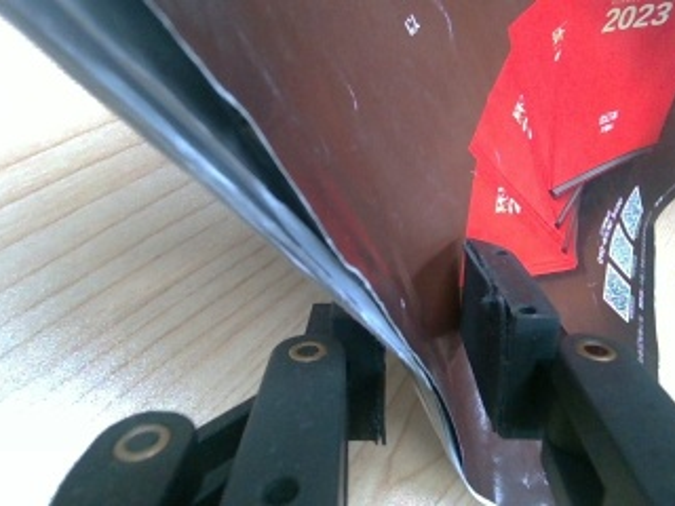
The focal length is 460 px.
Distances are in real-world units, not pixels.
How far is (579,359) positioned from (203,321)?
98 mm

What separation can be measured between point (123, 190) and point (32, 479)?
7.7 centimetres

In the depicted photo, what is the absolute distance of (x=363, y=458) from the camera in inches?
4.91

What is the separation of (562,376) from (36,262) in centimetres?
12.8

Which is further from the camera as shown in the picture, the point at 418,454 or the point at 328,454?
the point at 418,454

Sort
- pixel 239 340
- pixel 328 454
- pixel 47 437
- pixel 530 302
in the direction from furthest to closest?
1. pixel 239 340
2. pixel 47 437
3. pixel 530 302
4. pixel 328 454

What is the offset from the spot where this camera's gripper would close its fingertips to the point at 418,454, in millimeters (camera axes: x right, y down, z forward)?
(4, 50, 17)

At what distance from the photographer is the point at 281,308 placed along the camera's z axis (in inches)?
5.45

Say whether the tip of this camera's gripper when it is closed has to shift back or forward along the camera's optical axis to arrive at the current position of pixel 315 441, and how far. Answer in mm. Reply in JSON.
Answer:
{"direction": "back", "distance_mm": 59}

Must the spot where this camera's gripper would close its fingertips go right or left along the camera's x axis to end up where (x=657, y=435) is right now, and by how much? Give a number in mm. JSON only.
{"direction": "right", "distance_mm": 18}

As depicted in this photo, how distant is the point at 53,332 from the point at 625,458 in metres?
0.125

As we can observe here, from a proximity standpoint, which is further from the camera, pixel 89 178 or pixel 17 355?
pixel 89 178

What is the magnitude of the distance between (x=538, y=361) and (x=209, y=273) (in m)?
0.096

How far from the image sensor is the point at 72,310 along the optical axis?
0.123 metres

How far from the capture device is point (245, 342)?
0.131 m

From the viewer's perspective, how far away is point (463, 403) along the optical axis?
0.104 m

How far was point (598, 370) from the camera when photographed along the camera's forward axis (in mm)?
62

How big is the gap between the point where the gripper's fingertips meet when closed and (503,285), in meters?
0.036

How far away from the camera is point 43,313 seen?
121 mm

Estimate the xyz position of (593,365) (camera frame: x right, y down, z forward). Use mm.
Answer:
(37, 16, 63)

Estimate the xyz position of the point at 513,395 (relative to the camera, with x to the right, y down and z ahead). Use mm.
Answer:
(29, 24, 74)

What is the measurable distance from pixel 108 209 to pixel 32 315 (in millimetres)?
34

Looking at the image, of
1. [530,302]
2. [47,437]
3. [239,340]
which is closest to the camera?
[530,302]

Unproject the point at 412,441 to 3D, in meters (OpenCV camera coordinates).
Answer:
(0.022, 0.054, 0.130)

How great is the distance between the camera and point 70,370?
11.7 centimetres

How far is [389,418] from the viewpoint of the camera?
0.131 metres

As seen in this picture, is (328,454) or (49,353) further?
(49,353)
